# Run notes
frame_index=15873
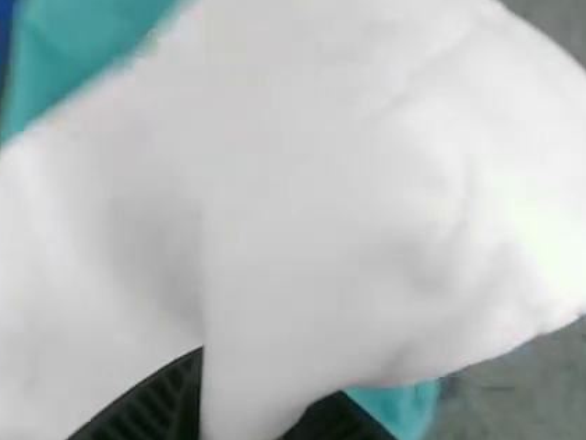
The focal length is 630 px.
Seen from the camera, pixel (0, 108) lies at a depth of 9.8 inches.
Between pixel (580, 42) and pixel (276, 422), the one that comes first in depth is pixel (276, 422).
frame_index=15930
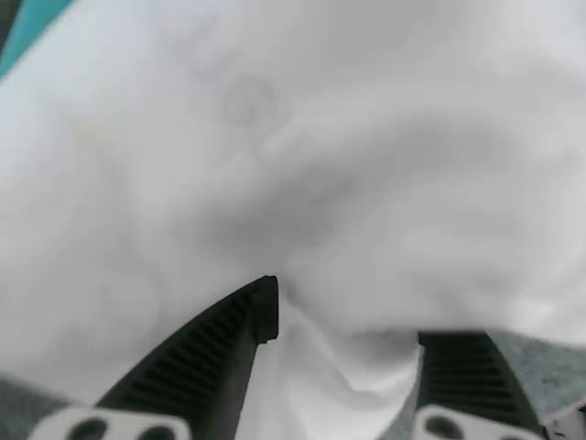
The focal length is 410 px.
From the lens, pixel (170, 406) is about 3.3 inches away.
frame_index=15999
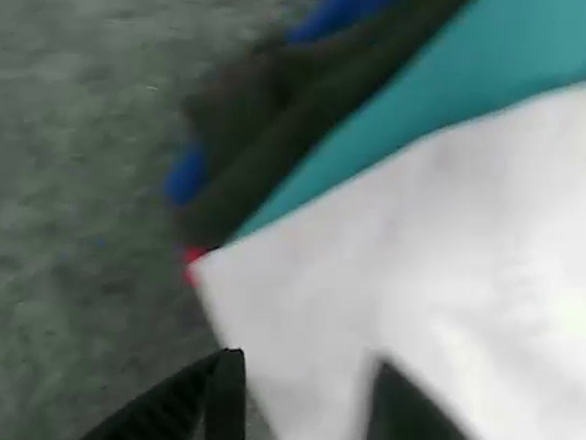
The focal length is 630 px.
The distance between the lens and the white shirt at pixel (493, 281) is 8.0 inches.
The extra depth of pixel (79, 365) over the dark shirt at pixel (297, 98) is 1.3 inches.
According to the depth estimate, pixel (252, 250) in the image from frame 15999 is 7.5 inches from the camera.
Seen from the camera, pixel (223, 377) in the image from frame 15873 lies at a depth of 4.8 inches.
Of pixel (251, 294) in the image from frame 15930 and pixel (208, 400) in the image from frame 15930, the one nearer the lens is pixel (208, 400) in the image from frame 15930.
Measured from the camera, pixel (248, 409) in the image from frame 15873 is 4.7 inches away.
